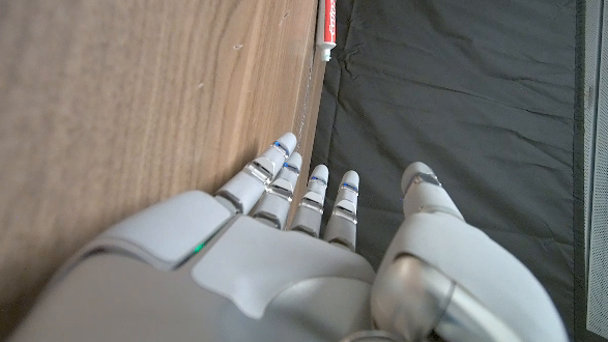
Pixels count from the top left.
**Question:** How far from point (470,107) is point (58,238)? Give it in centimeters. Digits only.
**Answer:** 69.3

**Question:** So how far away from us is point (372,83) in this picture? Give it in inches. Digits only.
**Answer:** 22.0

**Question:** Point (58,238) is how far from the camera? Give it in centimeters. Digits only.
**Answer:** 5.3

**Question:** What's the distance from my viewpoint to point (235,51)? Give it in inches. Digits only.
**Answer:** 4.6

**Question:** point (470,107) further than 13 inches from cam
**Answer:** yes

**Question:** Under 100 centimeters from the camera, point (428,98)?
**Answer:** yes

